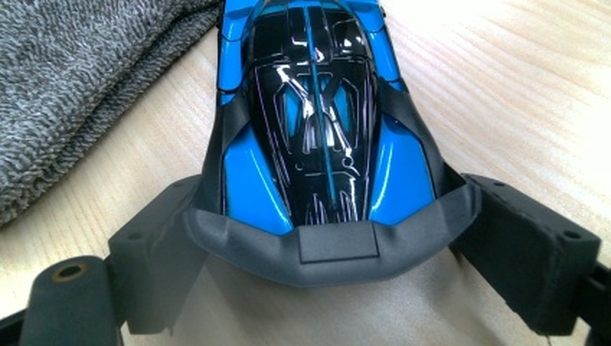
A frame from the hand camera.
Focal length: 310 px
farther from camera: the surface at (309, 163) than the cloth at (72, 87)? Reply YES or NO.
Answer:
NO.
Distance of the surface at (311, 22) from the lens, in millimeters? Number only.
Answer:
100
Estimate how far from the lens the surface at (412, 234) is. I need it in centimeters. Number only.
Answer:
6.3
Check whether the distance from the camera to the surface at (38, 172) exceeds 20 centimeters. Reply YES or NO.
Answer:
NO.
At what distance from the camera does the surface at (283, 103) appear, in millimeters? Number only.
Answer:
79
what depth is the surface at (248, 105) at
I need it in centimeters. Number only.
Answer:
8.4
